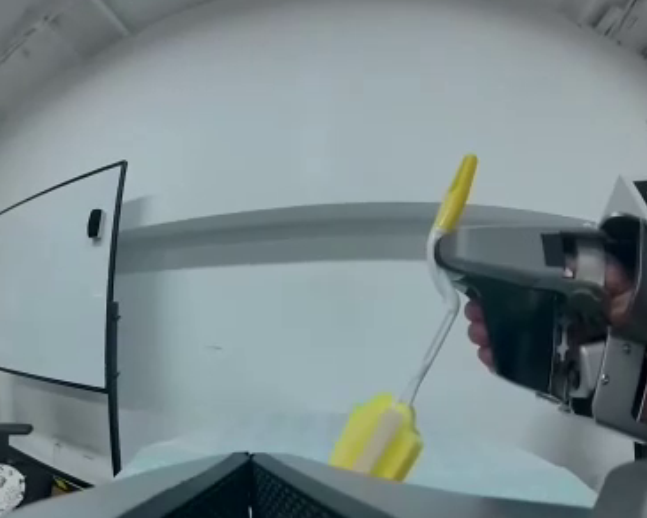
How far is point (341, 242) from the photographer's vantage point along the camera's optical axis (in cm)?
116.1

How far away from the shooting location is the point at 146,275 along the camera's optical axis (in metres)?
1.13

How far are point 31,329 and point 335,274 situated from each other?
1.44m

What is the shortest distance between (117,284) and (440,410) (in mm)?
1627

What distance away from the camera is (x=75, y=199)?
0.90 m

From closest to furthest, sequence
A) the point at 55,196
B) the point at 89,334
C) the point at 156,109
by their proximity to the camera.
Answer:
the point at 89,334
the point at 55,196
the point at 156,109

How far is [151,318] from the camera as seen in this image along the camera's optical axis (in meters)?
1.07

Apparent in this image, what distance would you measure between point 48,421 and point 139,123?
1.91 metres

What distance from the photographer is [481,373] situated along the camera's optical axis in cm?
100.3

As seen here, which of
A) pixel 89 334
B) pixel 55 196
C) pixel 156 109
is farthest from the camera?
pixel 156 109

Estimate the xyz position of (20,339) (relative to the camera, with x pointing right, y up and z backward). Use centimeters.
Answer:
(-142.7, -30.9, -72.6)

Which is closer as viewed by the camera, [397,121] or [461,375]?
[461,375]

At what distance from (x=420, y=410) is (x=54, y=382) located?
1553 millimetres

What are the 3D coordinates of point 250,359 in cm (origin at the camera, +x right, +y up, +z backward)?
(-29.2, -41.3, -102.8)

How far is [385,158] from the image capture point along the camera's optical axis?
3.564 ft

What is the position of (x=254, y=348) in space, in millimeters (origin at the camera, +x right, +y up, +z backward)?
(-279, -368, -1041)

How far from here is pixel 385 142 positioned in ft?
3.63

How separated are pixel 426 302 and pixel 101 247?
4.319 feet

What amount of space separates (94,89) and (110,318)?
170.4 cm

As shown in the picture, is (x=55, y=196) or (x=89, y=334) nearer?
(x=89, y=334)

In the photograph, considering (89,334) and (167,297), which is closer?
(89,334)

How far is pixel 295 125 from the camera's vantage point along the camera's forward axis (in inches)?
44.84

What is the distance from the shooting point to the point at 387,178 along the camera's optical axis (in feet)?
3.48
